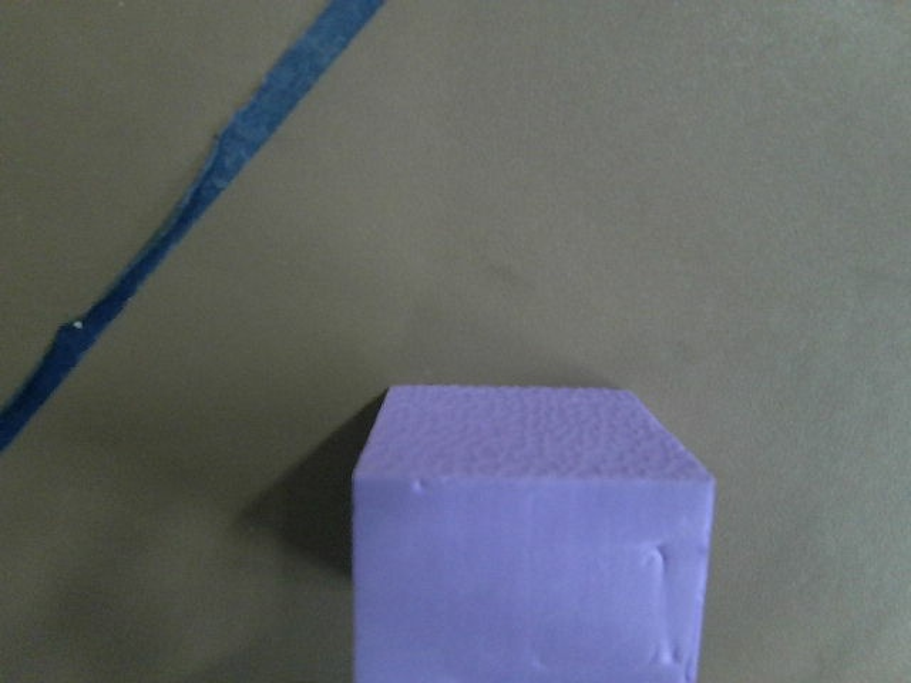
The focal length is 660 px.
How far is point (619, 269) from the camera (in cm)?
16.3
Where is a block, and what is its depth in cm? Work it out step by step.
Location: (533, 520)
Edges: (355, 534), (709, 534)
Apparent span = 709 − 355 = 354 px
Actual span ≈ 6.2 cm
Distance = focal length × actual span ÷ apparent span = 660 × 6.2 ÷ 354 = 11.6 cm
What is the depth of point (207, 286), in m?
0.165
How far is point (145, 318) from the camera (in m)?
0.166
